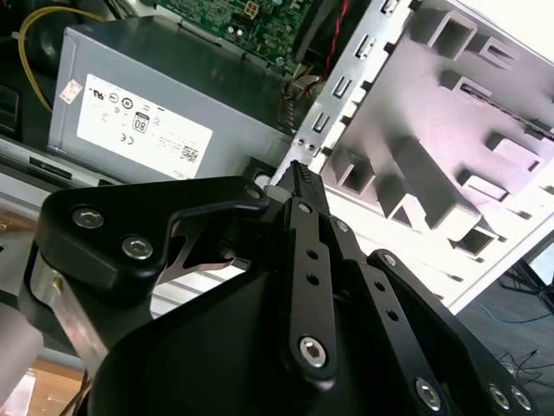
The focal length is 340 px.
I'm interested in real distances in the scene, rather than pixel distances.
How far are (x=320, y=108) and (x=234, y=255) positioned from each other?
0.358 feet

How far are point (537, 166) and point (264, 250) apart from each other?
1.241 ft

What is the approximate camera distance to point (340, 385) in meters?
0.069

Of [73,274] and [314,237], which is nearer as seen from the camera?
[73,274]

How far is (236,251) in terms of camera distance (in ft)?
0.372

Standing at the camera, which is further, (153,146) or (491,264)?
(491,264)

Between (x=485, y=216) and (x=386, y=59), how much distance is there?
0.228 m

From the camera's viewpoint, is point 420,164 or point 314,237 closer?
point 314,237

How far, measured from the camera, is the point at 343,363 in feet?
0.245

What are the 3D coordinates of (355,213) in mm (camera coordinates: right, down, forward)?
(98, 11, 424)

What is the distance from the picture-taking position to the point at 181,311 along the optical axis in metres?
0.070

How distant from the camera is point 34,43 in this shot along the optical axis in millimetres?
328

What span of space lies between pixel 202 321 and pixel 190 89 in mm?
163

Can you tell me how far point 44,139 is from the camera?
0.234 metres

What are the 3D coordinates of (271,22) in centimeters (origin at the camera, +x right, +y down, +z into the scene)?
(-0.4, -16.2, 30.4)

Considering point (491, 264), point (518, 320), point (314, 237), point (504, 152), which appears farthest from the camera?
point (518, 320)

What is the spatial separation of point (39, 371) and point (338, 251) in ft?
3.326

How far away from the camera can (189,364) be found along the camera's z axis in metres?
0.060

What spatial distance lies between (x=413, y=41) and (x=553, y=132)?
16.5 centimetres

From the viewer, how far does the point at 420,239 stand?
44.0 cm

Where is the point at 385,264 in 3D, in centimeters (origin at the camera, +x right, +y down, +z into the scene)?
(3.8, 2.0, 11.7)

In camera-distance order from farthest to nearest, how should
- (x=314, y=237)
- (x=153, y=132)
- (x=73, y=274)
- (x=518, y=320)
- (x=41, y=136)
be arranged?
(x=518, y=320) > (x=41, y=136) > (x=153, y=132) > (x=314, y=237) > (x=73, y=274)

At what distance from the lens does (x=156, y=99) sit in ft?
0.667
